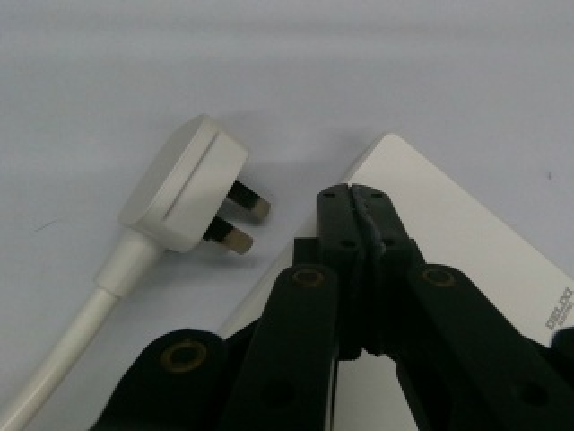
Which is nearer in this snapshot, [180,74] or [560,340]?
[560,340]

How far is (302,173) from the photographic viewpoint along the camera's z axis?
14.1cm

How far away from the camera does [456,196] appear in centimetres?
11.8

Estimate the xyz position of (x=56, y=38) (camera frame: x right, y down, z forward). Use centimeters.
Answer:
(-7.9, -6.1, 14.1)

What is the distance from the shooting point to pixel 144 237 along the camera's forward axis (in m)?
0.11

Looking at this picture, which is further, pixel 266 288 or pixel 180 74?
pixel 180 74

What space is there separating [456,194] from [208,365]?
0.303 feet

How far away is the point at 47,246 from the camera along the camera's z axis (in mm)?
131

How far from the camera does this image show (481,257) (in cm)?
11.5

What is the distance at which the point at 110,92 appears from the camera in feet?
0.46

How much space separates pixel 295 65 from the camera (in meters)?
0.15

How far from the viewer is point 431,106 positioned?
0.15 metres

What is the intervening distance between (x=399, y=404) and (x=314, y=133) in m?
0.09

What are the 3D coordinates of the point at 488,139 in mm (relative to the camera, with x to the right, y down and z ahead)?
(81, -31, 149)

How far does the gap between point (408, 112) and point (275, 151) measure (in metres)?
0.05

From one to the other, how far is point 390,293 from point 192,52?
4.51 inches

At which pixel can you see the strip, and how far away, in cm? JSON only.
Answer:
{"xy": [481, 252], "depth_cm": 11.6}

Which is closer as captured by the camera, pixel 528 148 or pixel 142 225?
pixel 142 225
